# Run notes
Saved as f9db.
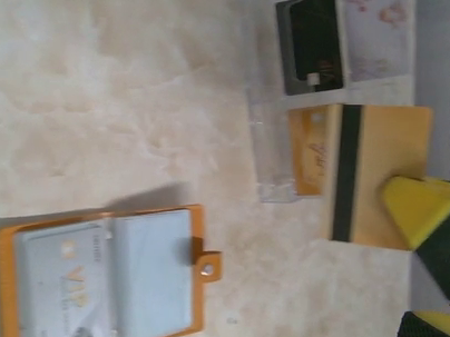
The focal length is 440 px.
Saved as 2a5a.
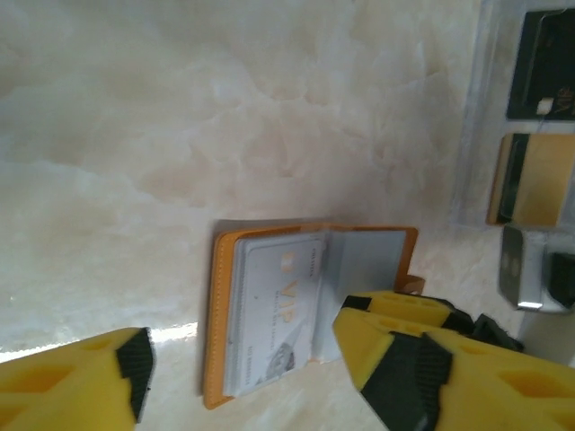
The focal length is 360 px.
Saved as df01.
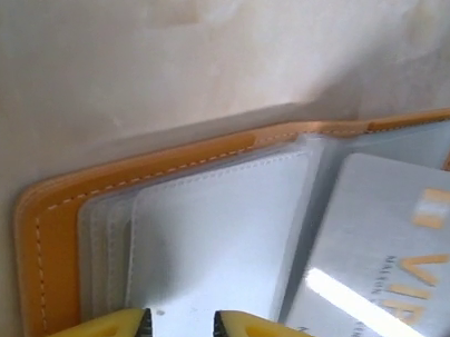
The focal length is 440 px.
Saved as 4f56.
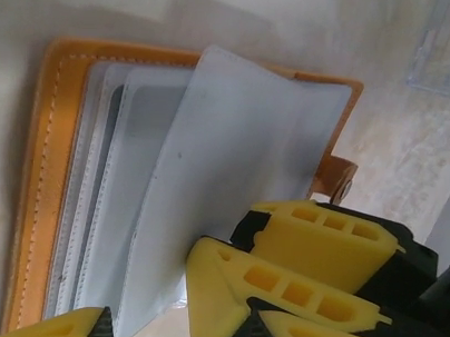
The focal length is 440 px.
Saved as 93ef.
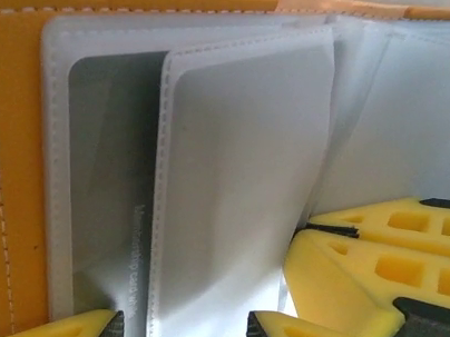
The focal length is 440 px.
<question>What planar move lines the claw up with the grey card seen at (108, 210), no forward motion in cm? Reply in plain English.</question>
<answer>The gripper is lined up with the grey card seen at (108, 210) once it moves 1.4 cm left and 3.0 cm up.</answer>
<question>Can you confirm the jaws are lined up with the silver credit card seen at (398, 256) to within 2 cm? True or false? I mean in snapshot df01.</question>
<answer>False.</answer>
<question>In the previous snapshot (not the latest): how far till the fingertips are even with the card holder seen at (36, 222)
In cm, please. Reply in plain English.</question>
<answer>The fingertips would come level with the card holder seen at (36, 222) after a forward move of 2.4 cm.</answer>
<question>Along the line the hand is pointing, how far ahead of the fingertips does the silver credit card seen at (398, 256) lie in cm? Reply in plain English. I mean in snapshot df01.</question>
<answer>Only counting the approach direction, the silver credit card seen at (398, 256) is forward of the fingertip plane by 2.8 cm.</answer>
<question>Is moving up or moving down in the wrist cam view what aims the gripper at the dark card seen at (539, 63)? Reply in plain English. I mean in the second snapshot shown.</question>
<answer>In the gripper's camera frame, the direction toward the dark card seen at (539, 63) is up.</answer>
